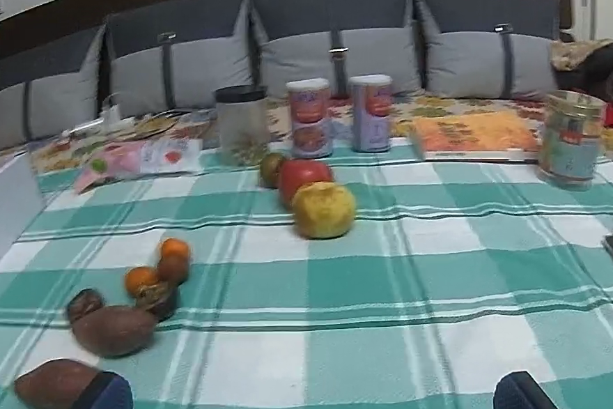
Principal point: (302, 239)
### x, y, z in millimeters of the red apple relative to the camera (x right, y down, z forward)?
(-14, -89, 481)

### Find the book in the camera frame (x right, y down, z forward) and report its coordinates in millimeters.
(274, -188, 640)

